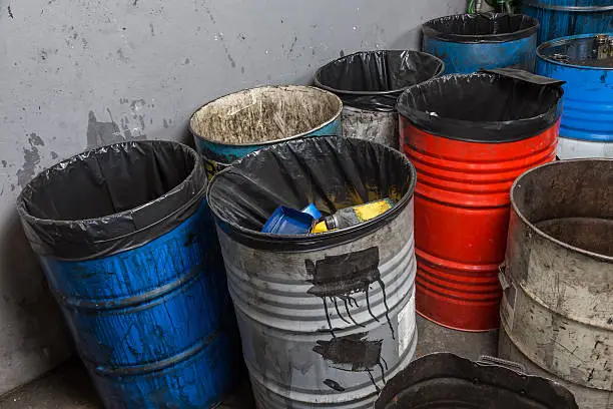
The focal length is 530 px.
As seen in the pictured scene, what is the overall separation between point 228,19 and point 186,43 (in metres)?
0.23

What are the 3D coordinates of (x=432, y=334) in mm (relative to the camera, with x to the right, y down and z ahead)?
(536, 553, 2277)

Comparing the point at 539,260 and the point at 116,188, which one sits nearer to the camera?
the point at 539,260

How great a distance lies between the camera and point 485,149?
1.86m

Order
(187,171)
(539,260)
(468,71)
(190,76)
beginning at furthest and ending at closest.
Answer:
(468,71) → (190,76) → (187,171) → (539,260)

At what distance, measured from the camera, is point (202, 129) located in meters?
2.23

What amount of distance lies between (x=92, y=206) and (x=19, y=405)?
88cm

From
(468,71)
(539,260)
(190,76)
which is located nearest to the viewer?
(539,260)

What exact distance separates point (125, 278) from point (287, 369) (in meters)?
0.56

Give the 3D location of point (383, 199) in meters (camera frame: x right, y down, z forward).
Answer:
(0.25, -0.01, 1.74)

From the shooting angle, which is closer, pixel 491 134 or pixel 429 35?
pixel 491 134

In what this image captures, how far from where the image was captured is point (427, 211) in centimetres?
211

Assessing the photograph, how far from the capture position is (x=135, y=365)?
180 cm

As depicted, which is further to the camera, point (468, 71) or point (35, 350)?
point (468, 71)

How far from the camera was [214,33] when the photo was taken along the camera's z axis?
2236 mm

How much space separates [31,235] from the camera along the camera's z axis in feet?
5.27

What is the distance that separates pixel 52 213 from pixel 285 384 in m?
1.00

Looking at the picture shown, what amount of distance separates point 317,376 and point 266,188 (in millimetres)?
634

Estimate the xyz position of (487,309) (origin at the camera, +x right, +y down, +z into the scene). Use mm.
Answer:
(751, 435, 2217)

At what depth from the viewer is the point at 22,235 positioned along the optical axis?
1.97 metres

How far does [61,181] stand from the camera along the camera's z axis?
1.87 metres

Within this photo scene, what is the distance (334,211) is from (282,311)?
1.96 feet

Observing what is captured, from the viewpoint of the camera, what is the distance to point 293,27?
2521 mm
